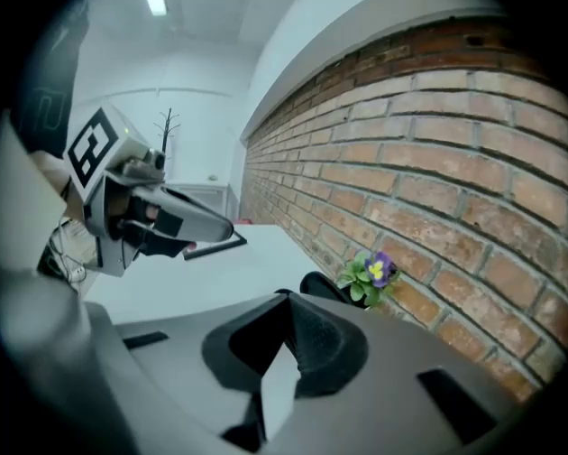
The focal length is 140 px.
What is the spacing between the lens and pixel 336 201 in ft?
1.15

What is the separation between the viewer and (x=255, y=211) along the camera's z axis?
1153 mm

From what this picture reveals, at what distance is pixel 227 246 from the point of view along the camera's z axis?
0.41m

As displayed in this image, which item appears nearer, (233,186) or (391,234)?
(391,234)

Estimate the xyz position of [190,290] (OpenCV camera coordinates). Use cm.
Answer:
(-19.7, 13.2, 24.0)

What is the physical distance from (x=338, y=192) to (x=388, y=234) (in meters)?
0.17

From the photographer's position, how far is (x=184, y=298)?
21.9 cm

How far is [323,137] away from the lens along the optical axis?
1.299 ft

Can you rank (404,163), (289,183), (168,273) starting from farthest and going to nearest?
(289,183) → (168,273) → (404,163)

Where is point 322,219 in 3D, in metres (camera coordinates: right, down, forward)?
(0.117, -0.023, 0.404)

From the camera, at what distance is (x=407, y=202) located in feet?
0.63

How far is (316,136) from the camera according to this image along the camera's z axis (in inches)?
16.88

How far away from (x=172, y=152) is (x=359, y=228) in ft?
8.13

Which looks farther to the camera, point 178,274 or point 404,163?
point 178,274

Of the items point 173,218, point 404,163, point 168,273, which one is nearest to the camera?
point 173,218

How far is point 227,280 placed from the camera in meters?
0.29

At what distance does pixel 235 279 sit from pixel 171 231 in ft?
0.76

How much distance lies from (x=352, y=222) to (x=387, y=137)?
8.12 inches

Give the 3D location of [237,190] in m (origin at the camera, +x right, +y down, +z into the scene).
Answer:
(-0.759, -0.595, 2.111)

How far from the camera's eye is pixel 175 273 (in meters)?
0.26

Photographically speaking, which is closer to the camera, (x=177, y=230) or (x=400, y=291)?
(x=177, y=230)

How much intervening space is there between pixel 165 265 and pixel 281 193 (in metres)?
0.56

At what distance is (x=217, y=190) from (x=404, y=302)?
1899 millimetres
